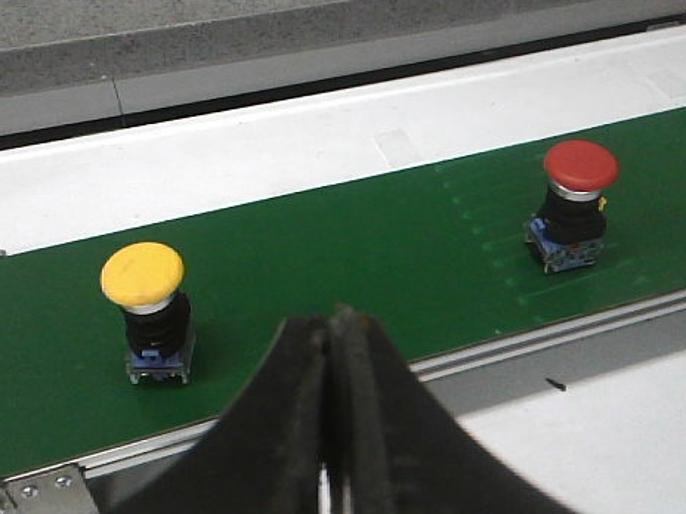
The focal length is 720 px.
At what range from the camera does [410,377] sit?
0.313ft

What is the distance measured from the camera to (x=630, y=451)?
0.435 m

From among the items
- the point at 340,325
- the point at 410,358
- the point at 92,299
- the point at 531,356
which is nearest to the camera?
the point at 340,325

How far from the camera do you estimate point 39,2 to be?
1.958 feet

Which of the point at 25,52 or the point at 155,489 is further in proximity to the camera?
the point at 25,52

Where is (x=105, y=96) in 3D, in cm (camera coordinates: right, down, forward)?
(-20.5, -13.8, 61.4)

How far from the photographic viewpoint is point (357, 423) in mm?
88

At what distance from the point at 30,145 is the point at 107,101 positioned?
0.258 ft

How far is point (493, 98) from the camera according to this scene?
2.184ft

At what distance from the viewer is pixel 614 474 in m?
0.427

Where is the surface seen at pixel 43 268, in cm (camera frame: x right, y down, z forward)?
(-18.2, 0.7, 44.0)

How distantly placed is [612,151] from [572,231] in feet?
0.408

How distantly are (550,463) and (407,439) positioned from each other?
38.0cm

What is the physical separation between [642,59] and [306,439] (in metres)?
0.723

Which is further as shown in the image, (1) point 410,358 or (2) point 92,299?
(2) point 92,299

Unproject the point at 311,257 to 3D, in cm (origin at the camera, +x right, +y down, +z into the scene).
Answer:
(-2.0, 0.0, 44.6)

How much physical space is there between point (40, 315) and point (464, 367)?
0.242 meters

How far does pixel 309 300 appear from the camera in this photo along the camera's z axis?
424 mm

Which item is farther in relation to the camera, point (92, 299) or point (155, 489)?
point (92, 299)

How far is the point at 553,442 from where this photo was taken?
43.9 centimetres

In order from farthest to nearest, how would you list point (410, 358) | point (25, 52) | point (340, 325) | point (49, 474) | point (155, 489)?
1. point (25, 52)
2. point (410, 358)
3. point (49, 474)
4. point (340, 325)
5. point (155, 489)

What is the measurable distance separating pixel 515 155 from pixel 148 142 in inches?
12.34

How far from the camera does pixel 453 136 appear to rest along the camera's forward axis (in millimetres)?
628
